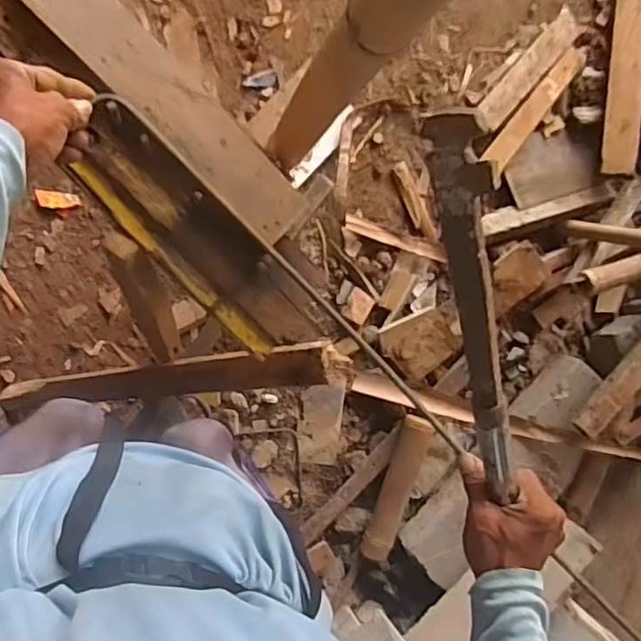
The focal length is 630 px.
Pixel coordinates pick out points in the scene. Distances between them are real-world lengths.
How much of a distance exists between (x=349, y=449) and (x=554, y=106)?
90.4 cm

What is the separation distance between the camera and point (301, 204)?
2.054 feet

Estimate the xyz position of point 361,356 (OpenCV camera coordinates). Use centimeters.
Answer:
(8.8, 9.2, 144.0)

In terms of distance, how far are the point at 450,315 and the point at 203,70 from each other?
75.0 centimetres

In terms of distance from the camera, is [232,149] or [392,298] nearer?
[232,149]

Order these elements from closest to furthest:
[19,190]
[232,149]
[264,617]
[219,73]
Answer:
[264,617] < [19,190] < [232,149] < [219,73]

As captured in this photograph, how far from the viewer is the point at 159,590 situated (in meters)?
0.390

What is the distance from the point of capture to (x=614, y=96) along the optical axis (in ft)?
4.984

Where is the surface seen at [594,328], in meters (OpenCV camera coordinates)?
(0.641, 0.036, 1.554)

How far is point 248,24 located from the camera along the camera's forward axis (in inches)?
56.48

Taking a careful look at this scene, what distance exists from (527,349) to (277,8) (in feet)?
3.081

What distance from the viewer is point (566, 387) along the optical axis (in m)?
1.430

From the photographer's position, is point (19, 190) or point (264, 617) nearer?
point (264, 617)

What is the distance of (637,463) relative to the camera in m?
1.433

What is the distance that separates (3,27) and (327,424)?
1.049 meters

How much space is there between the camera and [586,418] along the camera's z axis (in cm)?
136.9

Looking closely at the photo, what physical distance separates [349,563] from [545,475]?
1.629 feet

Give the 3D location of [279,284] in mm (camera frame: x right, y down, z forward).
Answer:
(-43, -31, 641)

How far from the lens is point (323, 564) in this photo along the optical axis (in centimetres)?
142.7

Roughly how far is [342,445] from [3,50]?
1078 mm

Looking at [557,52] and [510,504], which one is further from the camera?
[557,52]

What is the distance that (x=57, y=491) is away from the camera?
47.7 centimetres

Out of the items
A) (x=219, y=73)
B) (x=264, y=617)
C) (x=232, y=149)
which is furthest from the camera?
(x=219, y=73)
